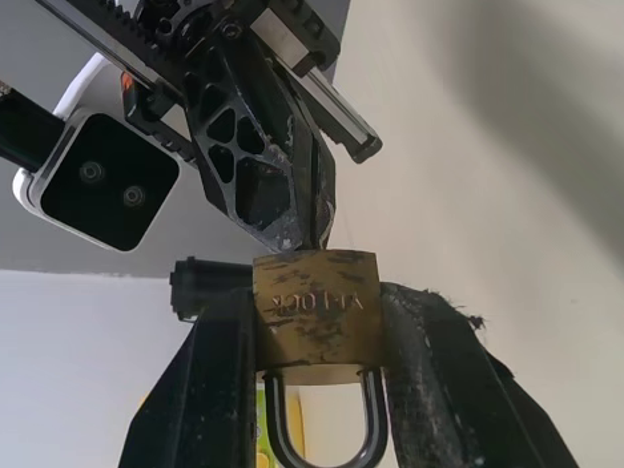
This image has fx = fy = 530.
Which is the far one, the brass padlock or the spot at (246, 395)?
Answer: brass padlock
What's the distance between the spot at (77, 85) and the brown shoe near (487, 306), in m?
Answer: not found
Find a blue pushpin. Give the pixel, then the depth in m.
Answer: blue pushpin not found
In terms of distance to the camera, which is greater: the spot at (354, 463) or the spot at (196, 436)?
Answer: spot at (354, 463)
